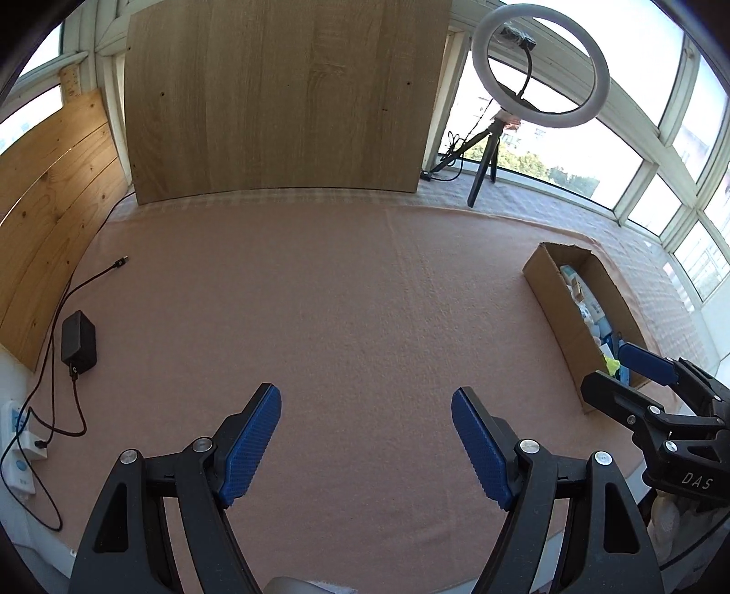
<question>Q: distance between the desk at pixel x=342, y=297 and the wooden panel at pixel x=283, y=101 (m)? Number only.</question>
<answer>0.330</answer>
<question>Q: distance between pixel x=334, y=164 and pixel x=198, y=112 (m)? Number only.</question>
<answer>0.261</answer>
<question>Q: distance between pixel x=477, y=298 and pixel x=518, y=168 (m)? Number only.</question>
<answer>0.551</answer>
<question>Q: distance between pixel x=344, y=357 and pixel x=451, y=386 (m)? Number only.</question>
<answer>0.116</answer>
<question>How far does the desk at pixel x=342, y=297 lie from the point of view of this shot (m)? Number only.</question>
<answer>0.324</answer>
<question>Distance of the wooden panel at pixel x=283, y=101 from the lens (m)? Number only.</question>
<answer>0.335</answer>
<question>Who's closer to the camera, pixel x=451, y=386 or pixel x=235, y=223?</question>
<answer>pixel x=451, y=386</answer>
